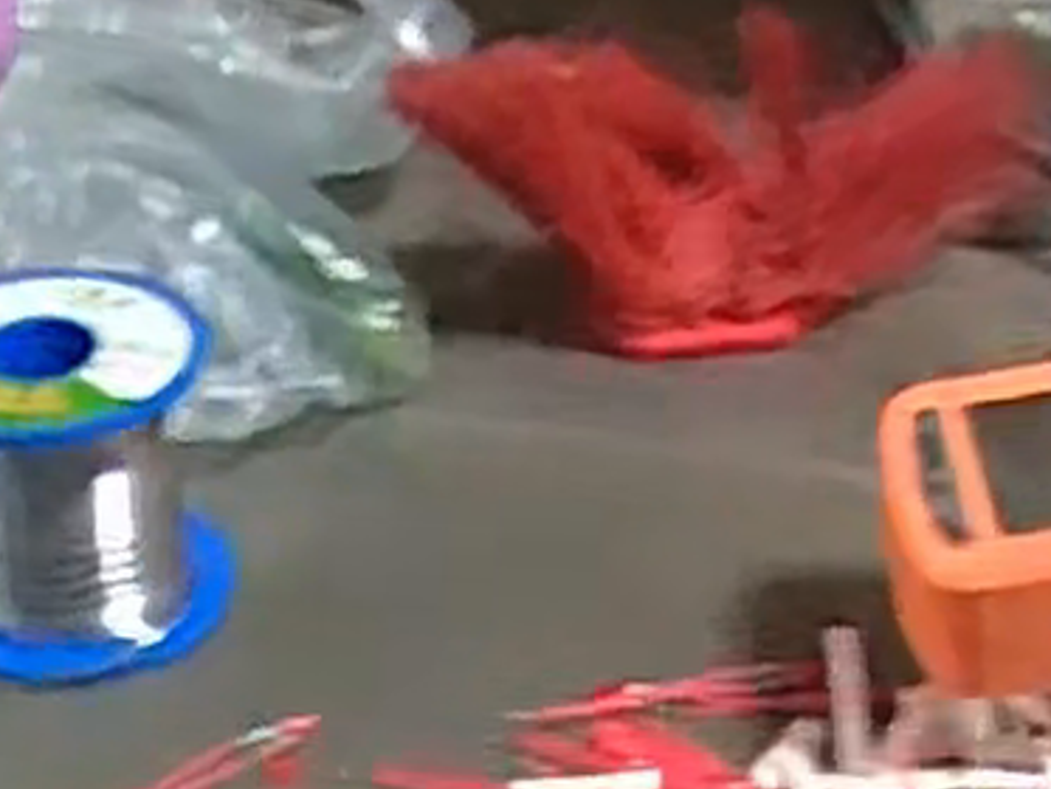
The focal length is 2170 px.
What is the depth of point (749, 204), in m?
0.537
